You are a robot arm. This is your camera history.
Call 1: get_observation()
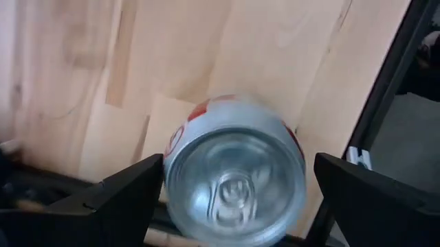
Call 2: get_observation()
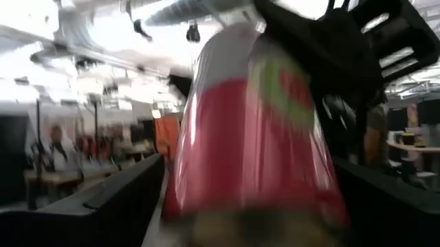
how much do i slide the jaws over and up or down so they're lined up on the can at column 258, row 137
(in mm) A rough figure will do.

right 3 / up 25

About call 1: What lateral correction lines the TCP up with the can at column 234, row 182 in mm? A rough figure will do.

left 5

